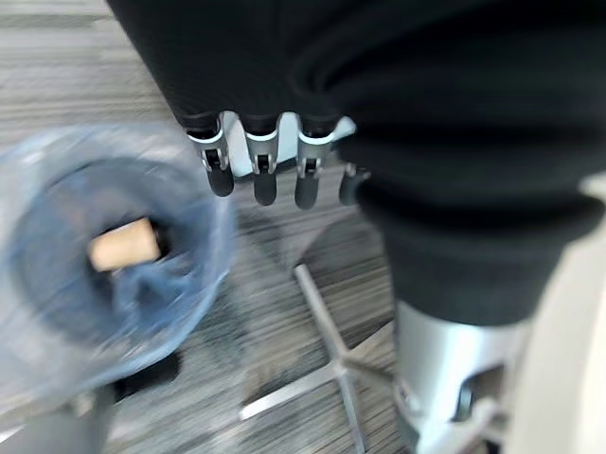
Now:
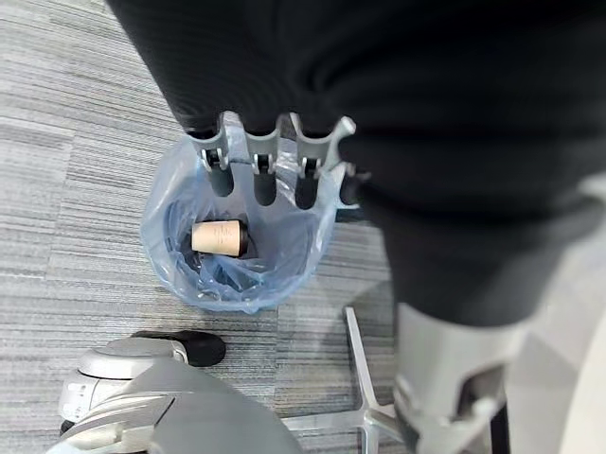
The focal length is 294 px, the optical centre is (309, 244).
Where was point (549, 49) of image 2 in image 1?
on the gripper
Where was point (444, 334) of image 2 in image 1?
on the gripper
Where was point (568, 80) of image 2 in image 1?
on the gripper
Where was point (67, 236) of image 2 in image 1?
out of view
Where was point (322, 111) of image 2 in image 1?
on the gripper
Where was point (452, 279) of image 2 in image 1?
on the gripper
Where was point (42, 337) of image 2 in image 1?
out of view
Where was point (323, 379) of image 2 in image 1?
[292, 344]
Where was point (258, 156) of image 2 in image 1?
on the gripper
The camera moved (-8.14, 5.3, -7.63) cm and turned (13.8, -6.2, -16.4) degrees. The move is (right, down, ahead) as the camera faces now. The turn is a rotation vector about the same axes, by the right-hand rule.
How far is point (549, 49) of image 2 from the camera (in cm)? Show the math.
Same point in image 1: it moves with the camera, so can't triangulate
Depth ≈ 3.9 cm
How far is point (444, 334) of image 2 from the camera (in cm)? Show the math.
Same point in image 1: it moves with the camera, so can't triangulate
Depth ≈ 7.3 cm
